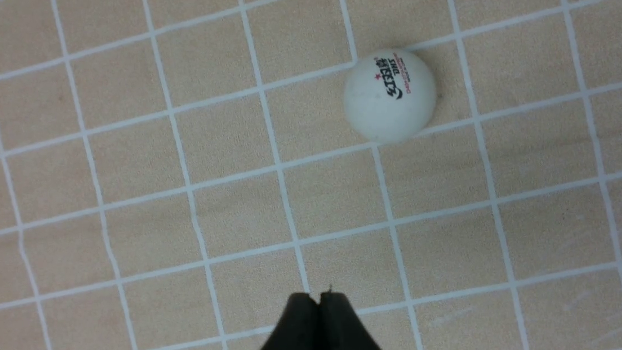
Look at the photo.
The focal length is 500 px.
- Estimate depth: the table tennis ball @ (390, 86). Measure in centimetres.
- Looks like 20 centimetres.
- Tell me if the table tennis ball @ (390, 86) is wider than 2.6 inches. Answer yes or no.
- No
